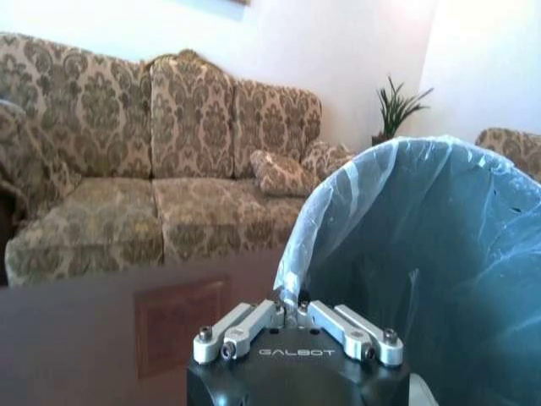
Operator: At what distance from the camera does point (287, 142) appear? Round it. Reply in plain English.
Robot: Seen from the camera, point (287, 142) lies at a depth of 2.1 meters.
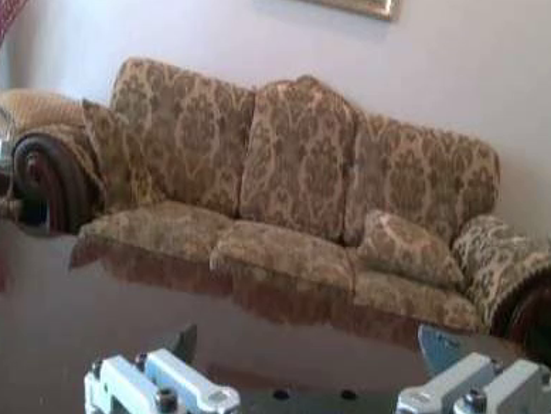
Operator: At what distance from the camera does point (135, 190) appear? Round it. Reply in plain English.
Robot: Seen from the camera, point (135, 190) lies at a depth of 2.0 meters.
